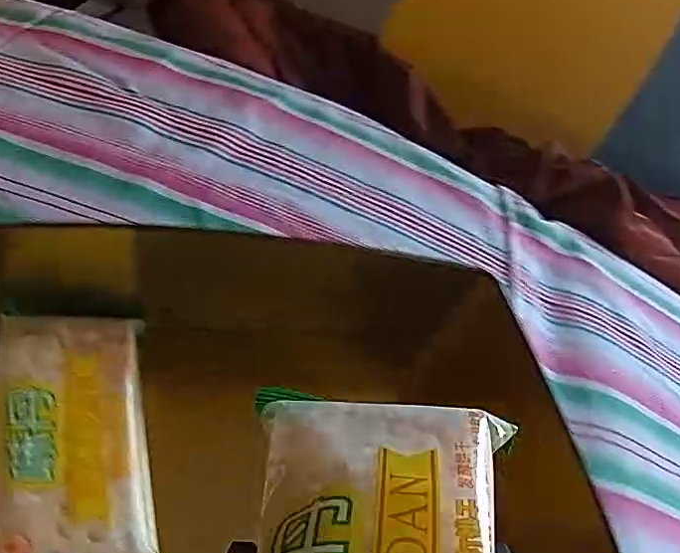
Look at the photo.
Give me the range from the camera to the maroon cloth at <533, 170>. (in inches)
17.3 inches

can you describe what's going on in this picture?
wrapped snacks in clear packaging with green and yellow printing sit in a dark, brownish tray or box. it's resting on a striped cloth in pink, green and white. behind that there's some dark reddish fabric and a patch of yellow and grey.

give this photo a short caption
wrapped snacks on striped fabric

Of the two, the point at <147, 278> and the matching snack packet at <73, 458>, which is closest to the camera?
the matching snack packet at <73, 458>

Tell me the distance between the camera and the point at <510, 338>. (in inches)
9.0 inches

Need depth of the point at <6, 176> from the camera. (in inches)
10.1 inches

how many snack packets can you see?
there are two.

